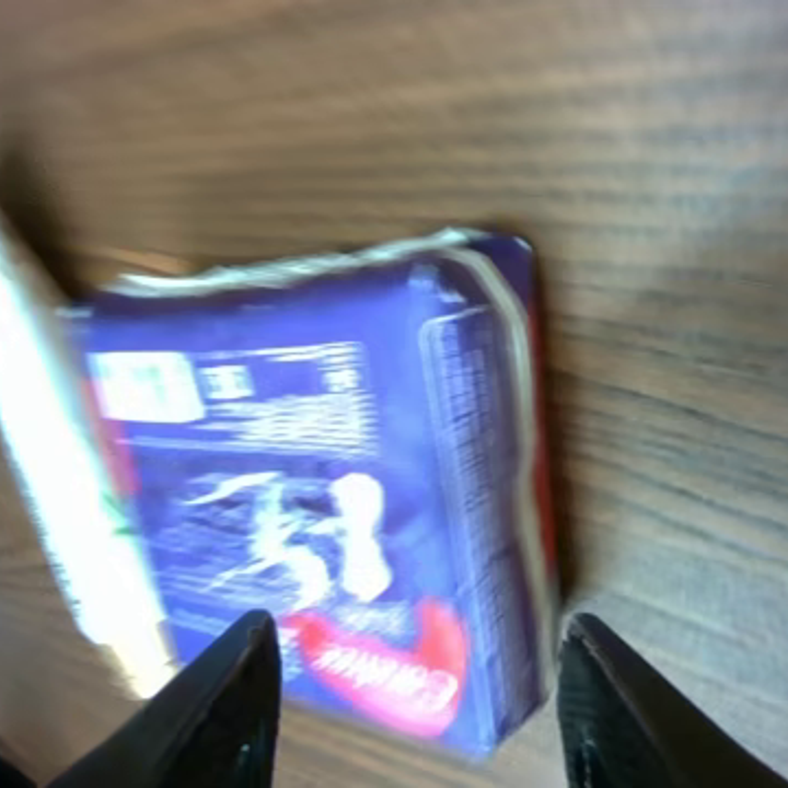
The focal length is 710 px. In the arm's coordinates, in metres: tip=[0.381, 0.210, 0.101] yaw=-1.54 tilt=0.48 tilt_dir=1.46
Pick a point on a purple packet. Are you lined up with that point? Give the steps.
Purple packet: pixel (318, 386)
Going straight down, the gripper lands at: (611, 389)
Error right in the picture ~ -0.054 m
Error up in the picture ~ 0.011 m
Picture right, in the arm's axes = (cos(yaw), sin(yaw)) = (cos(-1.54), sin(-1.54)) = (0.031, -1.000)
Picture up, in the arm's axes = (-sin(yaw), cos(yaw)) = (1.000, 0.031)
Move = error right * picture right + error up * picture up = -0.054 * (0.031, -1.000) + 0.011 * (1.000, 0.031) = (0.009, 0.054) m
New position = tip + move = (0.381, 0.210) + (0.009, 0.054) = (0.390, 0.264) m
Length of the move = sqrt(0.009**2 + 0.054**2) = 0.055 m
Lined up (within 0.02 m)? 0.055 >= 0.02, so no
